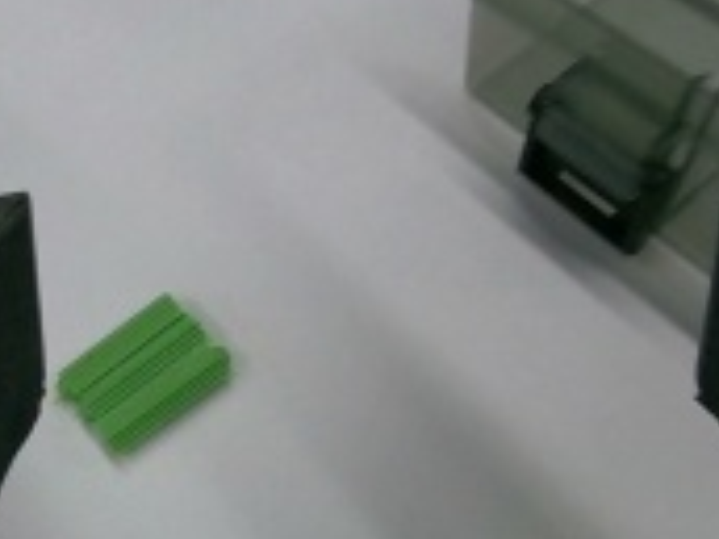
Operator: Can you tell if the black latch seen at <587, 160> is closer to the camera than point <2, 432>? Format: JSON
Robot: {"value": false}
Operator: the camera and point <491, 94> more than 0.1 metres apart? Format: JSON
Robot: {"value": true}
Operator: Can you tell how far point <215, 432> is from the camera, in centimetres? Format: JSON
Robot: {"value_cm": 15.5}
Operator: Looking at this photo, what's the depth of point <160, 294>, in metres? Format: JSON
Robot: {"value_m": 0.168}
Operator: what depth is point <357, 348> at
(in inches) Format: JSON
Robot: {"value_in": 6.4}
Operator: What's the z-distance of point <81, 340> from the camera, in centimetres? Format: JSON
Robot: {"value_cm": 16.3}
